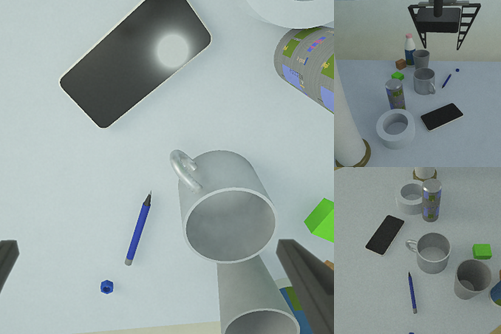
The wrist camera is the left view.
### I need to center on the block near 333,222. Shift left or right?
right

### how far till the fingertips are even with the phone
0.244m

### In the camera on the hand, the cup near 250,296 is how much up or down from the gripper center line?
down by 0.206m

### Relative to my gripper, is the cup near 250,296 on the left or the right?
right

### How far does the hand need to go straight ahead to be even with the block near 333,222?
0.228m

